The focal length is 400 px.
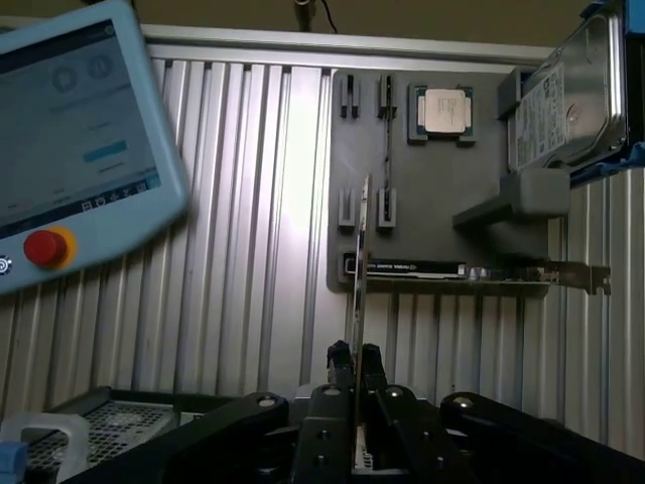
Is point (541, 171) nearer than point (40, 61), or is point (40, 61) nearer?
point (541, 171)

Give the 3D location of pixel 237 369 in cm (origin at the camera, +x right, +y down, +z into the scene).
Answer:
(-7.8, 11.4, 36.8)

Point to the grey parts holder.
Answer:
[434,193]

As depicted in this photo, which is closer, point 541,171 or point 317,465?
point 317,465

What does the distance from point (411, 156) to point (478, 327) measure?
0.172 meters

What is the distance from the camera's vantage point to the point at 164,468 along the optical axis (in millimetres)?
74

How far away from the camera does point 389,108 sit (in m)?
0.361

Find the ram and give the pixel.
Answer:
[365, 241]

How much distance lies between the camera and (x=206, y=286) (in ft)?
1.231

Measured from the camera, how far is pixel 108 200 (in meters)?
0.347

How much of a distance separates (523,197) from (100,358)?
37.8 cm

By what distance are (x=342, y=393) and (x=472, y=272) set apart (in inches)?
8.58

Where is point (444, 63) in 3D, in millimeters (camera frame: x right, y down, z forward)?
(122, -182, 390)

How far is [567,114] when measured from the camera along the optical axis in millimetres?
270

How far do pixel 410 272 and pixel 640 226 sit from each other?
252 mm

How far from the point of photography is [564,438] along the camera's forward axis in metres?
0.087

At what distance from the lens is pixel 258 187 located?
38.4cm

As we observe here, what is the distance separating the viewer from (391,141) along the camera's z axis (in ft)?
1.180

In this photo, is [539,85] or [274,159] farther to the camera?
[274,159]
